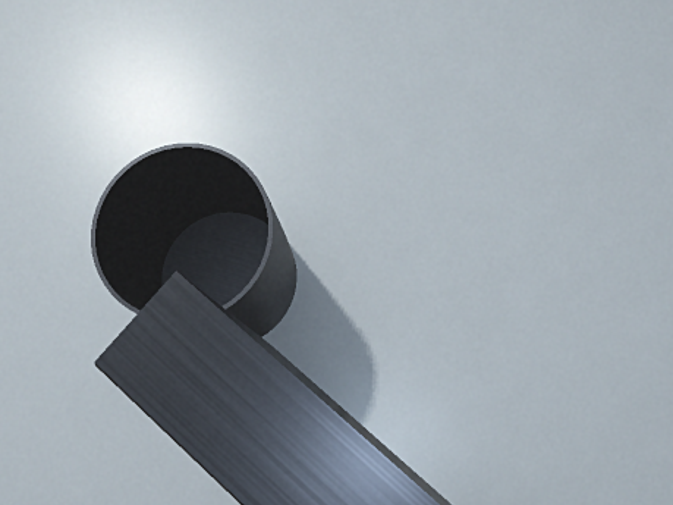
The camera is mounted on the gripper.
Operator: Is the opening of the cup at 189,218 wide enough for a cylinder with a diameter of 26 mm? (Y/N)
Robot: Y
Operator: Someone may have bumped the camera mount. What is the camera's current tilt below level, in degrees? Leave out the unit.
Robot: 75
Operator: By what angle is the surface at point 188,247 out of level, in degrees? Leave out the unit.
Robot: 0
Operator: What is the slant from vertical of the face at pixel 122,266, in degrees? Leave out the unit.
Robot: 0
